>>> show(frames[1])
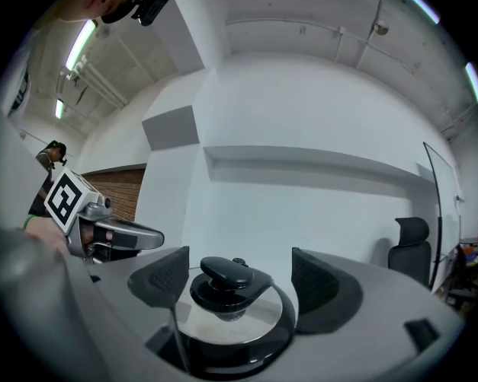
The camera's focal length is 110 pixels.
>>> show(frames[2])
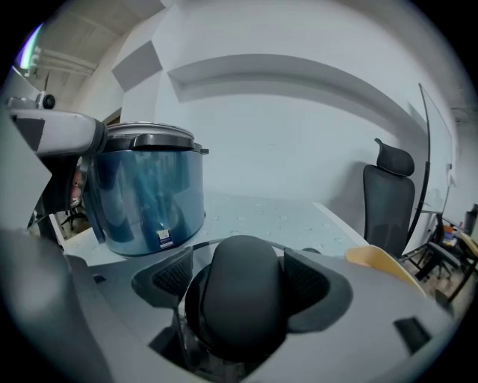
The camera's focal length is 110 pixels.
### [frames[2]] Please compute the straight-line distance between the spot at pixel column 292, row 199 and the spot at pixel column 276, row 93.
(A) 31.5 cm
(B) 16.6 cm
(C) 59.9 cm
C

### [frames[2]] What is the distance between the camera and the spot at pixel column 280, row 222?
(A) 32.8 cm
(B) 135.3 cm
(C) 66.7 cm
A

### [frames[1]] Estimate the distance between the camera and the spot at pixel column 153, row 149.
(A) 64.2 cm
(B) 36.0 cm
A

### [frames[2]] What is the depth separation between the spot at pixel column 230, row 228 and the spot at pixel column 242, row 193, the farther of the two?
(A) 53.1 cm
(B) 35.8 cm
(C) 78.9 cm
B

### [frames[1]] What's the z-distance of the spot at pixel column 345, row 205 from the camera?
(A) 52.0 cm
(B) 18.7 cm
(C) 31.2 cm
A

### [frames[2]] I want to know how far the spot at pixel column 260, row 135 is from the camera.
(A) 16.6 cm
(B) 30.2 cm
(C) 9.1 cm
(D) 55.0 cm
D

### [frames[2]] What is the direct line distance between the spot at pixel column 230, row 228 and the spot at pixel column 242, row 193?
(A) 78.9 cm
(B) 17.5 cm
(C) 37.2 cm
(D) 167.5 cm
C

